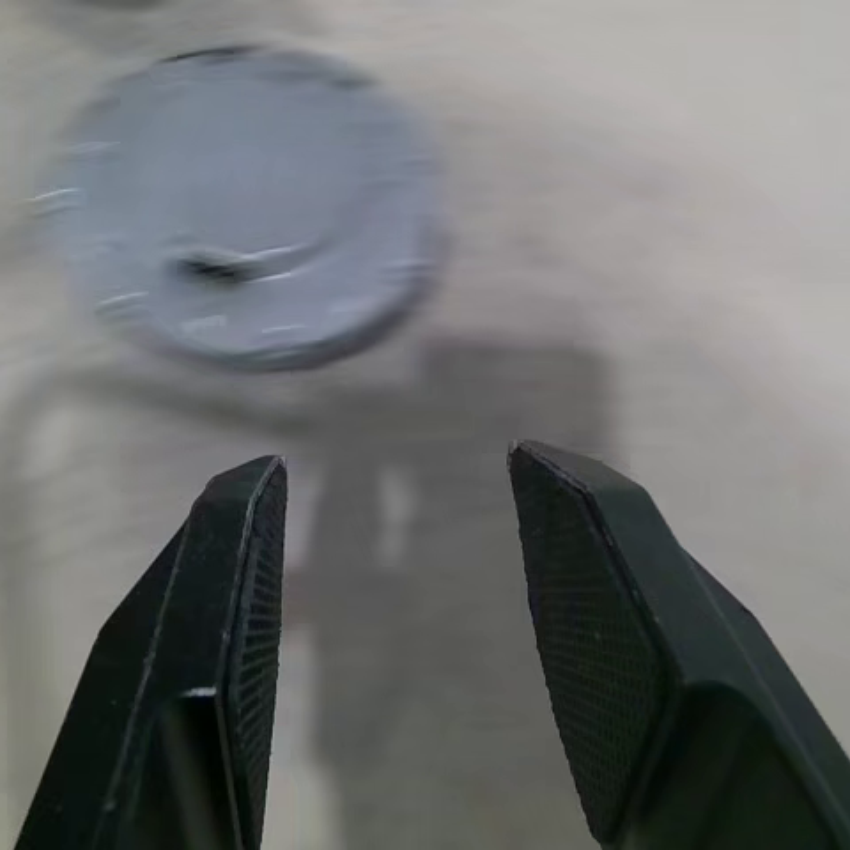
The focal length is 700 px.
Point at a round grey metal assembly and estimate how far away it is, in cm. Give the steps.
Location: (282, 264)
Edge pixels: (41, 208), (434, 208)
Apparent size = 434 - 41 = 393 px
Physical size ~ 8.7 cm
Distance from the camera = focal length * physical size / apparent size = 700 * 8.7 / 393 = 15.5 cm
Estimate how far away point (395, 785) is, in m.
0.11
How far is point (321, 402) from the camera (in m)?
0.14
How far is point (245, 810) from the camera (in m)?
0.07
